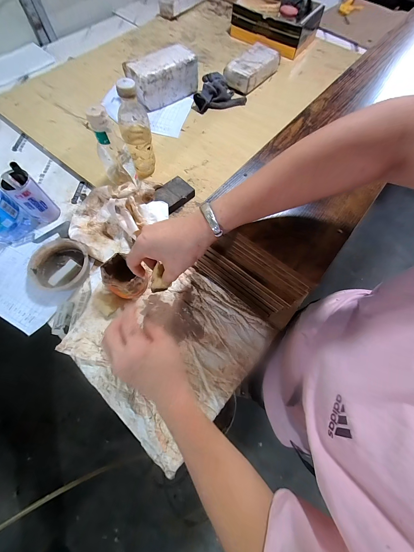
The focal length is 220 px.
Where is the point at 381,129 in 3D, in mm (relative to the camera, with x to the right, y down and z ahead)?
(165, -138, 210)

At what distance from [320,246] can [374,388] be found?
0.592ft

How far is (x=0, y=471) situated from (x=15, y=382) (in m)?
0.387

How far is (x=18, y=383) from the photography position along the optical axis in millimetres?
1216

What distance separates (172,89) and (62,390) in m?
1.514

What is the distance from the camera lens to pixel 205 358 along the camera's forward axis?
1.519 feet

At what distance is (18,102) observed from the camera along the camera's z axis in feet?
2.527

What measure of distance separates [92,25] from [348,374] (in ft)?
5.345

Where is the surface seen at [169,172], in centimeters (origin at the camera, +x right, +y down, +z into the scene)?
(-10.9, -30.4, 65.4)

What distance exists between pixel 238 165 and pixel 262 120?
239 millimetres

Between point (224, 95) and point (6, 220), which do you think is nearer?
point (6, 220)

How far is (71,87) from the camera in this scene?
81.0 cm

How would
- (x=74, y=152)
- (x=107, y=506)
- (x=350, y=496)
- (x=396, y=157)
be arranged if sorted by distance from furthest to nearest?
(x=107, y=506) > (x=74, y=152) > (x=396, y=157) > (x=350, y=496)

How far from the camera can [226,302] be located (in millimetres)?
510

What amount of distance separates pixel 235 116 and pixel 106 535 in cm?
181.1

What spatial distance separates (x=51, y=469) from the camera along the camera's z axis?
3.512 feet

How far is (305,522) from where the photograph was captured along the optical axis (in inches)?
8.34

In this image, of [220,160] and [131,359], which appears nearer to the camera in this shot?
[131,359]

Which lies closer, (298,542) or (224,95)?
(298,542)

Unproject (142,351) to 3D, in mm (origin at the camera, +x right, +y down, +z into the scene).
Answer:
(-80, 93, 275)

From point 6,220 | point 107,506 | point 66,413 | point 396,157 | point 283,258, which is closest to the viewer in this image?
point 396,157

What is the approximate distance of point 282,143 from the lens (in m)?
0.396

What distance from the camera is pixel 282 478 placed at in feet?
3.605
